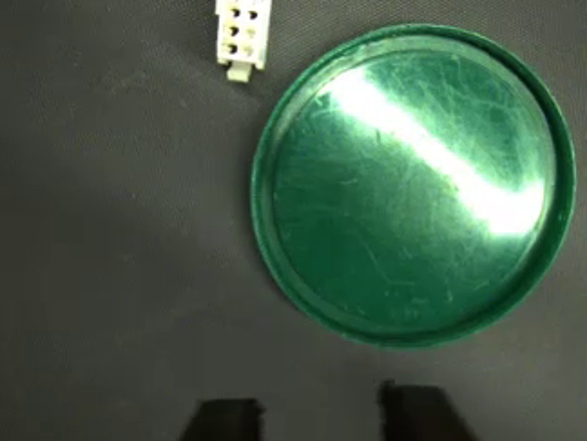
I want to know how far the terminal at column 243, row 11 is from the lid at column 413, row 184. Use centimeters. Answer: 5.6 centimeters
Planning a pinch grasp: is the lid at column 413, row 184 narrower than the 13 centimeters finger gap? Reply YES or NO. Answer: YES
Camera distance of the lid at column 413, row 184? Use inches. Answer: 10.3 inches
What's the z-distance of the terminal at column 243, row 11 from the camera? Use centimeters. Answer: 24.7 centimeters
